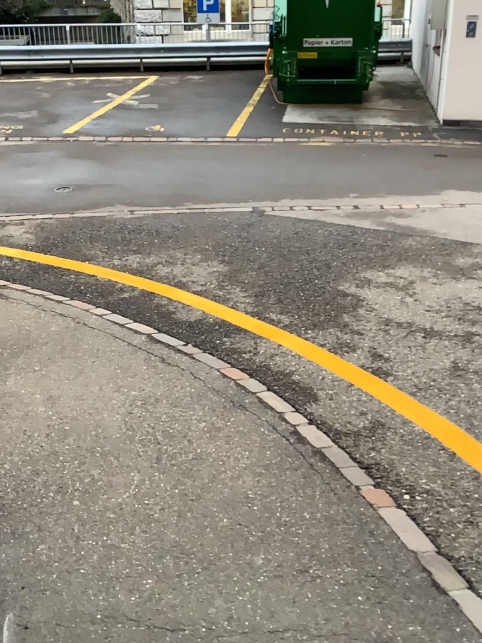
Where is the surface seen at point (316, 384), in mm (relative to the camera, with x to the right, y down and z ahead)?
(403, 337, 4074)

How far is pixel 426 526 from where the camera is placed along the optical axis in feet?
9.69

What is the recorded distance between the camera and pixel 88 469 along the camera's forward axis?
3.30 m

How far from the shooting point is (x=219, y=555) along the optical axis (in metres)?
2.81

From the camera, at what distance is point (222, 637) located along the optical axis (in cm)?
246

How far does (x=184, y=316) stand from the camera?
4.90 m

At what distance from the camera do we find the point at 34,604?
2581mm

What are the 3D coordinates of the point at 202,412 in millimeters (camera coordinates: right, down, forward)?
(-194, 451, 3766)

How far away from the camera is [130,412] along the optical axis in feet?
12.3

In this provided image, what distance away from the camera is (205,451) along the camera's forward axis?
3442 millimetres

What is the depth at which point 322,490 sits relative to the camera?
317cm

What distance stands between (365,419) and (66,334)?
195 cm

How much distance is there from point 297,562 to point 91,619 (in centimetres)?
74

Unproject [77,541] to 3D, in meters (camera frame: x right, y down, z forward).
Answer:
(-0.61, 0.82, 2.87)
